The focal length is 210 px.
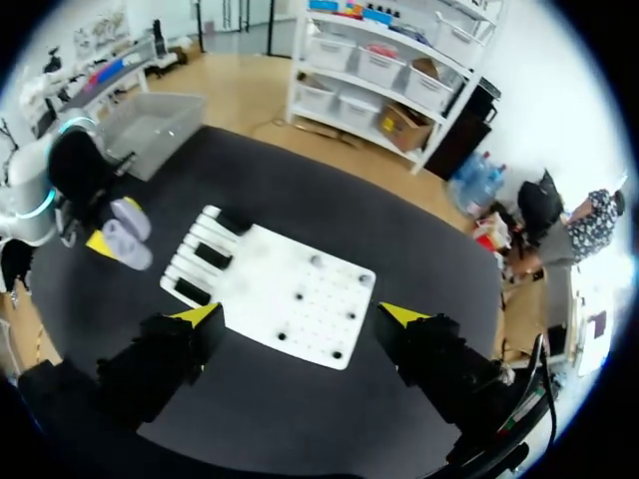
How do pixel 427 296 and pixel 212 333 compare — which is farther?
pixel 427 296

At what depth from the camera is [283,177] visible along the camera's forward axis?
38.3 cm

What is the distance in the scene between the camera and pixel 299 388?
0.758ft

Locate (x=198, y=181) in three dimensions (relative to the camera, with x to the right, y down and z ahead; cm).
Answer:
(-20.8, -9.9, 35.8)

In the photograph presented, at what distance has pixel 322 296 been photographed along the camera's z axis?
0.289 metres

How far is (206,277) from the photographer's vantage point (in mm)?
276

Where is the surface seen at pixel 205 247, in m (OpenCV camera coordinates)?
(-0.143, 0.021, 0.272)

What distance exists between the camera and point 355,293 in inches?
11.68

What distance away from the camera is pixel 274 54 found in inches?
96.47

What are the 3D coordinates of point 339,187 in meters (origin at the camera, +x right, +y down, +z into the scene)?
(0.062, -0.087, 0.390)

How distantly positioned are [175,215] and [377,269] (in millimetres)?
359

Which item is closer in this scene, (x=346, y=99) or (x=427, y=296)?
(x=427, y=296)

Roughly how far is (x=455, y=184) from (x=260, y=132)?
168.9cm

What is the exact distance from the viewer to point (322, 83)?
1.315m

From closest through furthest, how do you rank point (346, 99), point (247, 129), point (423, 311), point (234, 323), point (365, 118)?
point (234, 323) < point (423, 311) < point (346, 99) < point (365, 118) < point (247, 129)

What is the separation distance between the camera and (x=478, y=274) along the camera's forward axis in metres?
0.349

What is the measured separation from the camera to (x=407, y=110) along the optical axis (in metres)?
1.215

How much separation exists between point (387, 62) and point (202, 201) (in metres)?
1.276

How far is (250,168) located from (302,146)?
1.243 m

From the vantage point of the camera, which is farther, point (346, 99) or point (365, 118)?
point (365, 118)

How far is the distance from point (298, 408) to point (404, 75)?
1678 mm

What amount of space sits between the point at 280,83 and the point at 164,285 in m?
2.501

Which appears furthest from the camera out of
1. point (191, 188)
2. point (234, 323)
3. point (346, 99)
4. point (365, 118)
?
point (365, 118)
